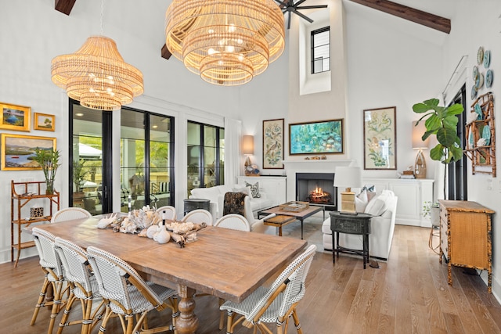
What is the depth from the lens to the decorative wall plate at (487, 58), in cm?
283.0
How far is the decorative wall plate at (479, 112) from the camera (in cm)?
301.4
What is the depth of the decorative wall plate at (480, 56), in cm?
304.3
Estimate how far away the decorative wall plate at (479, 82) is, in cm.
306.6
